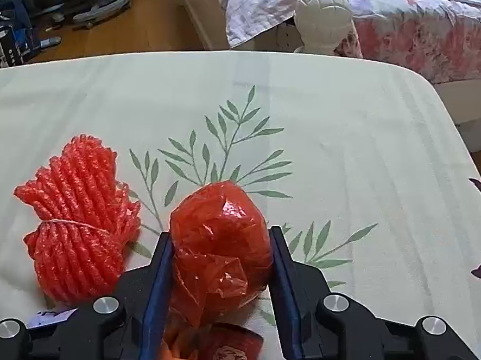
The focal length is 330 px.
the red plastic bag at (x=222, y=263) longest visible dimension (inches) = 2
